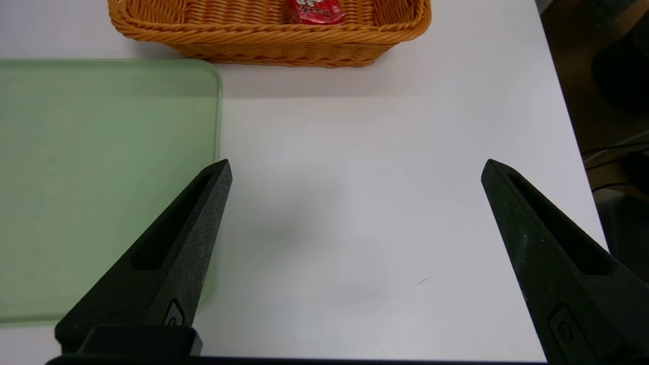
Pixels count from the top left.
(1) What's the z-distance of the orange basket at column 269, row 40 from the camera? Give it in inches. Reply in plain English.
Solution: From where the picture was taken, the orange basket at column 269, row 40 is about 11.7 inches away.
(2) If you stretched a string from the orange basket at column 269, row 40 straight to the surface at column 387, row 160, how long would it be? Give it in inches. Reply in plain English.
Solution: Straight-line distance, the orange basket at column 269, row 40 to the surface at column 387, row 160: 6.6 inches.
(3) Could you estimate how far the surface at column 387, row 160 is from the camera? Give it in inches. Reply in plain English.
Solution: The distance between the lens and the surface at column 387, row 160 is 13.9 inches.
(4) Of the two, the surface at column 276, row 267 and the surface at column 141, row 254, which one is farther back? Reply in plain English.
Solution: Of the two, the surface at column 276, row 267 and the surface at column 141, row 254, the farther is the surface at column 276, row 267.
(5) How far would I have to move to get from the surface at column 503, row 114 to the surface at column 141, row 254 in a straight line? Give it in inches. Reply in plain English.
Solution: Measured point to point, the surface at column 503, row 114 and the surface at column 141, row 254 are 16.0 inches apart.
